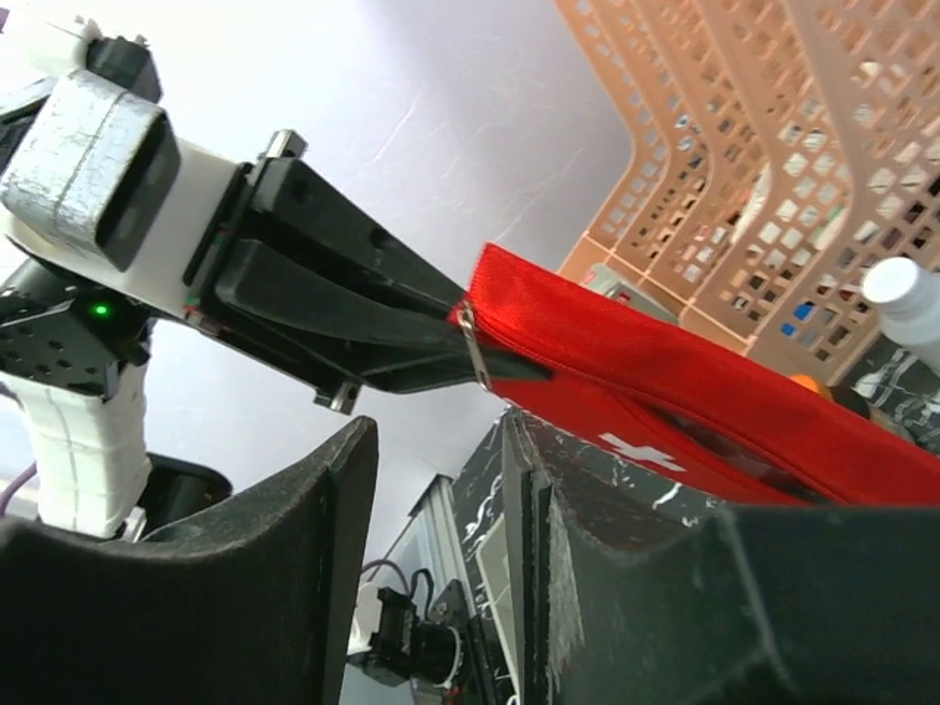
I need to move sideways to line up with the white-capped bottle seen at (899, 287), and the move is 24.3 cm right.
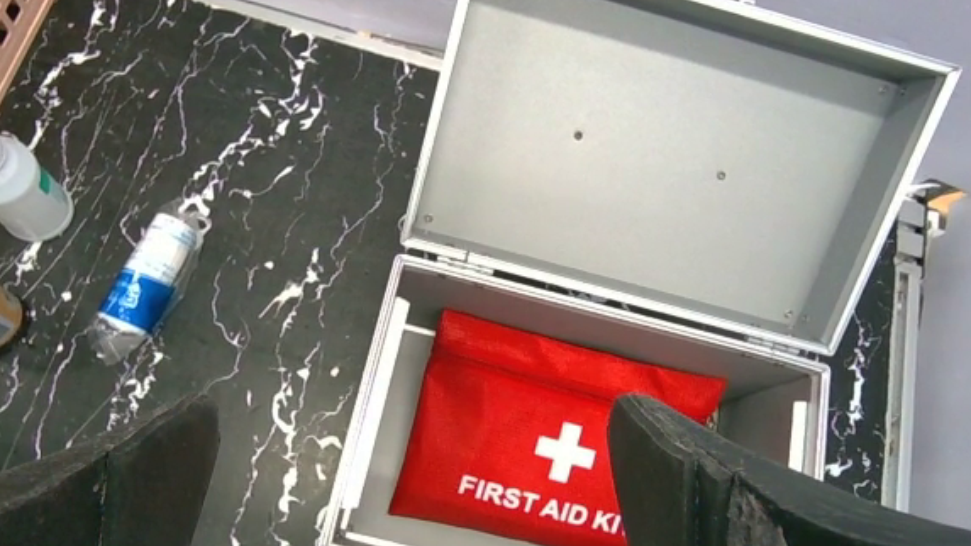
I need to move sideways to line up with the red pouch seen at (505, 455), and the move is 4.6 cm right.
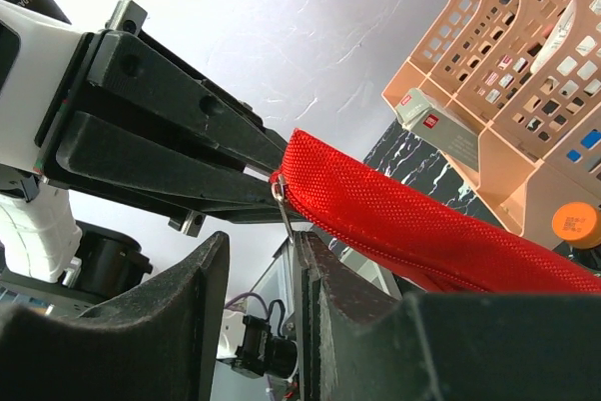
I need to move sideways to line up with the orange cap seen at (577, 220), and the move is 20.8 cm right.
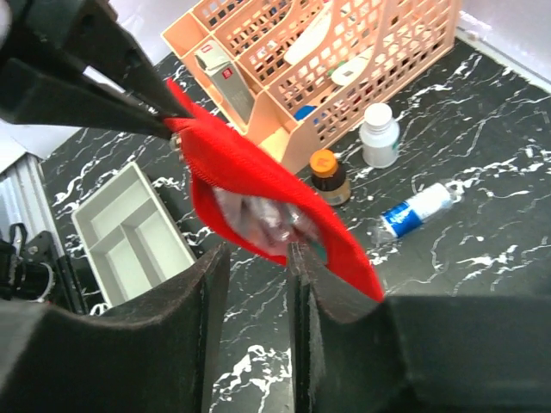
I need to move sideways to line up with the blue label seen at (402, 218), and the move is 16.1 cm right.
